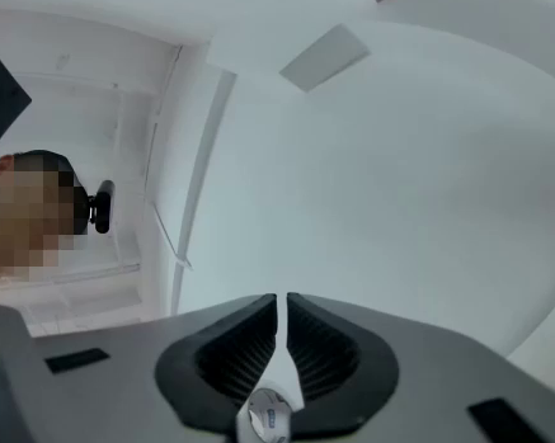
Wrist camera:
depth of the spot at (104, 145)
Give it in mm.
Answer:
1305 millimeters
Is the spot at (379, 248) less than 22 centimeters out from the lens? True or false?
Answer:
false
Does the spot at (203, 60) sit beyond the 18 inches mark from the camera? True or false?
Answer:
true
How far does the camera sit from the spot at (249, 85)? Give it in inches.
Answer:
28.8 inches
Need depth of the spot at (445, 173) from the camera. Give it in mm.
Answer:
356 millimeters
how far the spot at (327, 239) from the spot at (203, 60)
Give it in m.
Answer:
1.201 meters
